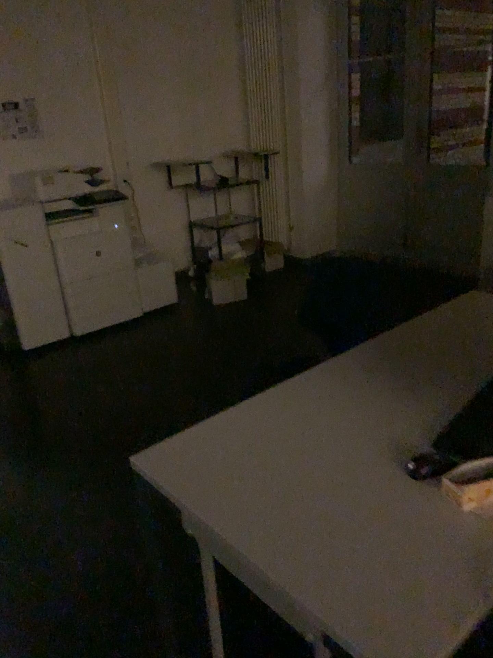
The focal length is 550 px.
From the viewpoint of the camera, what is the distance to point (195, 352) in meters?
3.64

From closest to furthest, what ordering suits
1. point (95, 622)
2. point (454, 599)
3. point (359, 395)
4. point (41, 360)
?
point (454, 599) → point (359, 395) → point (95, 622) → point (41, 360)

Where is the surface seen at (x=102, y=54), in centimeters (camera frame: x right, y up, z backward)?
(-116, 218, -449)

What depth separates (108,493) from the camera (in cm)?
236

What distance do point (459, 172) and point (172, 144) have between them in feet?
8.18

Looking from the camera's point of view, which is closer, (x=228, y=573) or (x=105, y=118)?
(x=228, y=573)

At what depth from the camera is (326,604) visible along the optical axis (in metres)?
0.90

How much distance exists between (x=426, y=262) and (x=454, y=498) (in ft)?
13.3

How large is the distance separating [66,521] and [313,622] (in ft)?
5.21

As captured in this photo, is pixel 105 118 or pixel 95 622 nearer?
pixel 95 622

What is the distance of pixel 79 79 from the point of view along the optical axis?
4.42 meters

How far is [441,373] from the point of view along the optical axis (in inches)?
63.3

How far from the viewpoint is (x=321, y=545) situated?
102cm

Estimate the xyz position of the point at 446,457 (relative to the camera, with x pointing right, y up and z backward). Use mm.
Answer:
(437, -294, -1198)

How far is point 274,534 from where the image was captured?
3.46 ft

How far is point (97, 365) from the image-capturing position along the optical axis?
3609mm

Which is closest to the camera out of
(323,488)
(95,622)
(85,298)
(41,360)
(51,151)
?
(323,488)

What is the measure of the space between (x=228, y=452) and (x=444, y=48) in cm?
423

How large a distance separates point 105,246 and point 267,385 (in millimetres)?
2130

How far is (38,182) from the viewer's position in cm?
391

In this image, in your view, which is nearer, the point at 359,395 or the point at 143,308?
the point at 359,395

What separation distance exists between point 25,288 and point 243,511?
3141 mm

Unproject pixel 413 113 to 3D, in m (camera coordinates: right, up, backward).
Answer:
(1.41, 1.75, -4.63)
